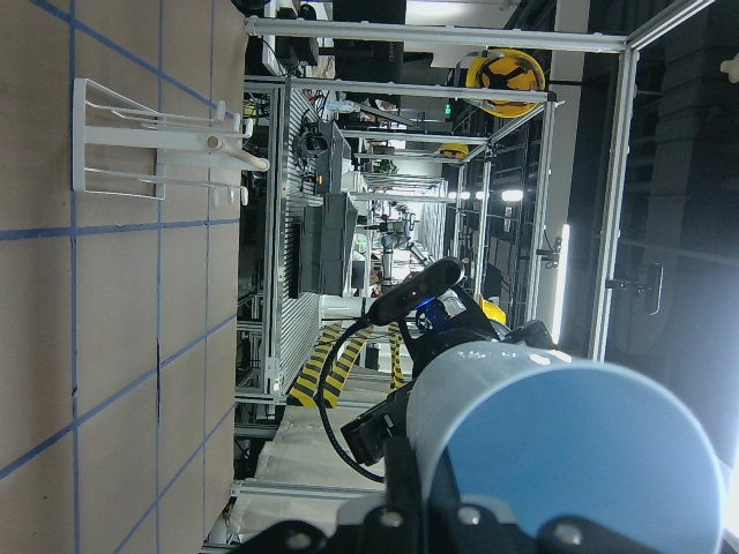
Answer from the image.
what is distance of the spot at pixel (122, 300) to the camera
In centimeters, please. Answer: around 76.7 centimeters
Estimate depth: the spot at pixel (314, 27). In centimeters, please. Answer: around 124.1 centimeters
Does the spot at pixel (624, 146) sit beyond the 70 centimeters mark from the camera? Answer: yep
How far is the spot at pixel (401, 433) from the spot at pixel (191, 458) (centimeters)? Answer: around 88.8 centimeters
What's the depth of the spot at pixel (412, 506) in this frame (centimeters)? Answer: around 12.0 centimeters
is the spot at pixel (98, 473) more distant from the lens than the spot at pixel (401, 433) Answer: yep
